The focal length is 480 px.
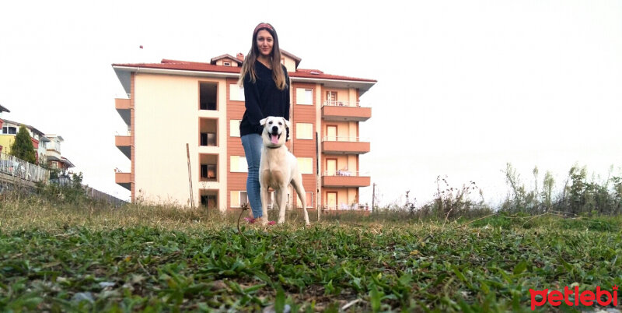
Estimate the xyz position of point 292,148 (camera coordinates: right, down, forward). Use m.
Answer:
(-1.36, -0.61, 36.06)

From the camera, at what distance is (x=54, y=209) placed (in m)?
7.71

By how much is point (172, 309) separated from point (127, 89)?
3844 centimetres

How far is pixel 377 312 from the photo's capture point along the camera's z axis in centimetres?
185

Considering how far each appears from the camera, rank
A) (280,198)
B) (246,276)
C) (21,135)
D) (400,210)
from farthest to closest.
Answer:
(21,135) > (400,210) > (280,198) > (246,276)

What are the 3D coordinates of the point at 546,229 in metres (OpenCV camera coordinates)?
(2.80, 0.86, 5.75)

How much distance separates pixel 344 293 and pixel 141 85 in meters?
34.3

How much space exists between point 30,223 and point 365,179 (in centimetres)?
3348

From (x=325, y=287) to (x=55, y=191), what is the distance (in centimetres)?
1039

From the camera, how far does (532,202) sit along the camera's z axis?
1150 cm

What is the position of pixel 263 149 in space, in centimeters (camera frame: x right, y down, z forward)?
(-64, -10, 643)

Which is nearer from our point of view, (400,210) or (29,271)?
(29,271)

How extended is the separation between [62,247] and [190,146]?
33259mm

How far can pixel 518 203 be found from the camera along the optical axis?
1129cm

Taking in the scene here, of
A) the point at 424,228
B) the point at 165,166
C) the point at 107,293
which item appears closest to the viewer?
the point at 107,293

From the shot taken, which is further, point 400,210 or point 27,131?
point 27,131

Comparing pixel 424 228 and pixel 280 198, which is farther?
pixel 280 198

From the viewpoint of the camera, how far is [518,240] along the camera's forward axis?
3.95 metres

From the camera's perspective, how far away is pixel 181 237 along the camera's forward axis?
3461 mm

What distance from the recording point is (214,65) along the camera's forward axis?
36469mm

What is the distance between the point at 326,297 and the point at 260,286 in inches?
11.7

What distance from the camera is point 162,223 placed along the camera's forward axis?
5215mm

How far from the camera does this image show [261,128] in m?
6.63
